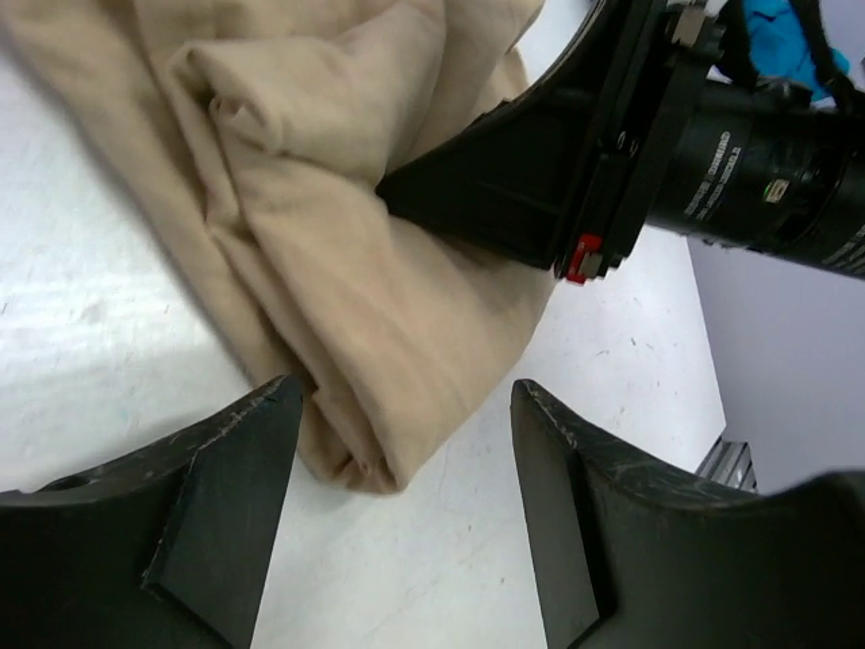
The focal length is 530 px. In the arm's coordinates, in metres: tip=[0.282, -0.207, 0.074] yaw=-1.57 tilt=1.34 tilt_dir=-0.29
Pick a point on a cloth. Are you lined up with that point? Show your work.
Cloth: at (253, 121)
Going straight down, the gripper lands at: (275, 411)
Offset right in the image ≈ -0.046 m
Offset up in the image ≈ 0.070 m
Image right, in the arm's axes = (cos(yaw), sin(yaw)) = (cos(-1.57), sin(-1.57)) = (0.001, -1.000)
Image up, in the arm's axes = (-sin(yaw), cos(yaw)) = (1.000, 0.001)
Move = offset right × image right + offset up × image up = -0.046 × (0.001, -1.000) + 0.070 × (1.000, 0.001) = (0.070, 0.046) m
Target = tip + move = (0.282, -0.207) + (0.070, 0.046) = (0.352, -0.161) m
Distance to move = √(0.070² + 0.046²) = 0.084 m
Lined up (within 0.02 m)? 0.084 ≥ 0.02, so no
